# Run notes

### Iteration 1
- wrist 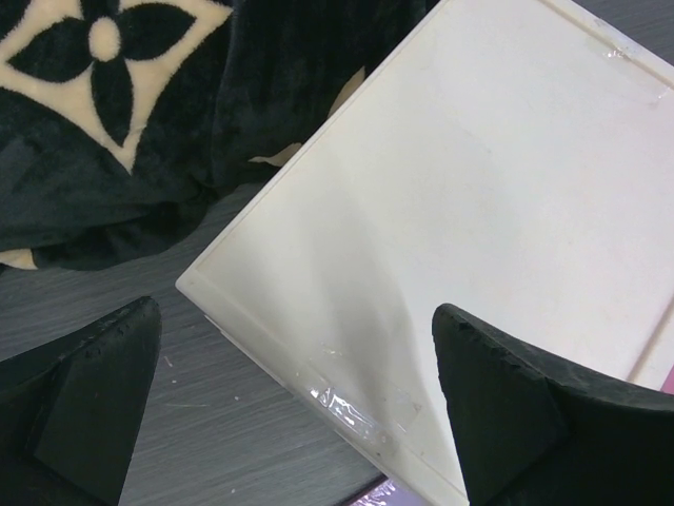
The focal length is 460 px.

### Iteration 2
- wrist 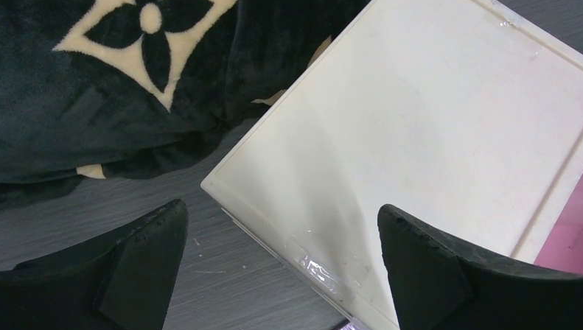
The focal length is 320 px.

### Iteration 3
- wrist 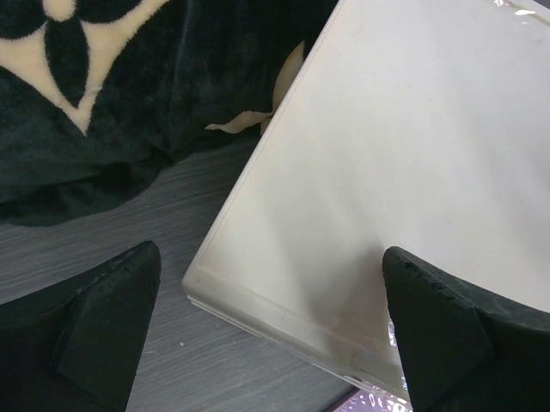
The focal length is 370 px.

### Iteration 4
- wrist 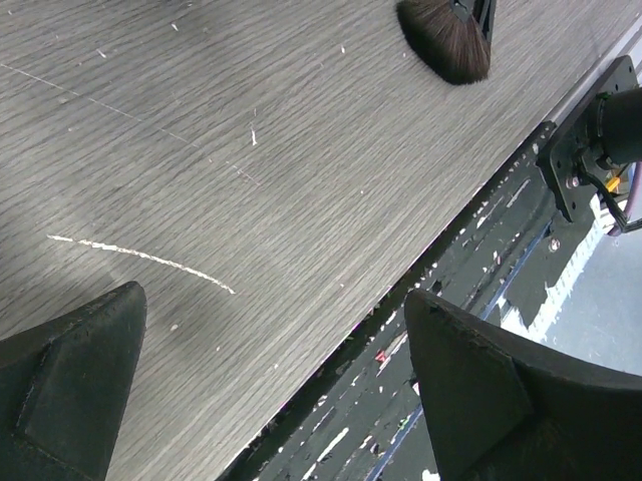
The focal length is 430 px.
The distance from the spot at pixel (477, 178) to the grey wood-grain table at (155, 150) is 0.22m.
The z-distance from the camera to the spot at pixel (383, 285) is 0.25m.
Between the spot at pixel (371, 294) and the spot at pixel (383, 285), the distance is 0.01m.
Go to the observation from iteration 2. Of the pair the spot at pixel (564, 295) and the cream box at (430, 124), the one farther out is the cream box at (430, 124).
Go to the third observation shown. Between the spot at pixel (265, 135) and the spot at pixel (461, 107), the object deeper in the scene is the spot at pixel (461, 107).
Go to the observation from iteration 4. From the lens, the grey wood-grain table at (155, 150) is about 0.17m away.
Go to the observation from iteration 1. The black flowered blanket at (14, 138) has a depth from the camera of 0.26m.
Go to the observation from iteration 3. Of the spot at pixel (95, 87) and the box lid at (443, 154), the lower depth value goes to the box lid at (443, 154).
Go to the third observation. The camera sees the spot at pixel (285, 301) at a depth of 0.14m.
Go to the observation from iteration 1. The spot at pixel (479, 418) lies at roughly 0.11m from the camera.
